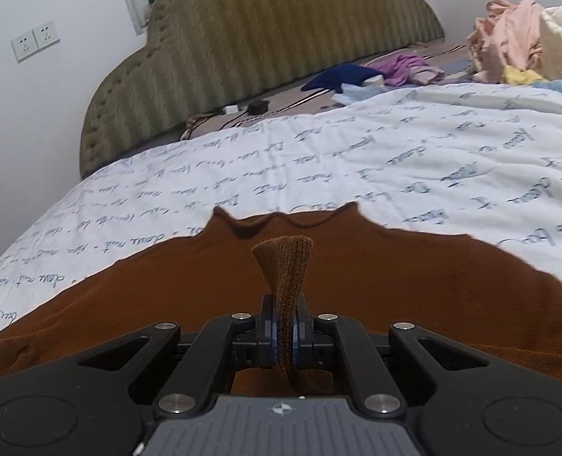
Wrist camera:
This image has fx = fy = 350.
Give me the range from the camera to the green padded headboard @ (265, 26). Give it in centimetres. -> Depth: 128.2 centimetres.
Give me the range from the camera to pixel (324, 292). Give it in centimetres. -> Depth: 26.0 centimetres.
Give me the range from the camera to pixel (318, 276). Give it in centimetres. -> Depth: 27.8 centimetres.
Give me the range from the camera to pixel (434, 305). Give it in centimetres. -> Depth: 21.8 centimetres.
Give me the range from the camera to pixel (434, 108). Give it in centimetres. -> Depth: 52.2 centimetres.
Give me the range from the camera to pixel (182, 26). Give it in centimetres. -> Depth: 111.2 centimetres.
